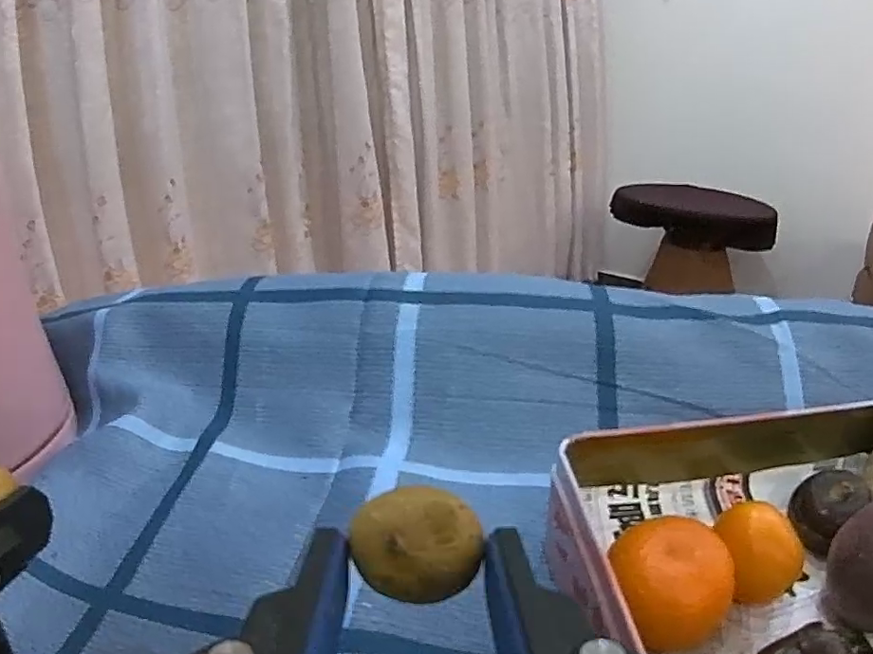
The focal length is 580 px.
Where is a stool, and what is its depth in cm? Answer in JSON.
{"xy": [704, 225], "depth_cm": 169.4}
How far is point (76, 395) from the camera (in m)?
0.347
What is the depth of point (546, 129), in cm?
193.8
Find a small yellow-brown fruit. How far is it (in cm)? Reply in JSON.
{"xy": [415, 541], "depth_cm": 11.6}
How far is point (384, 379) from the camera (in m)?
0.309
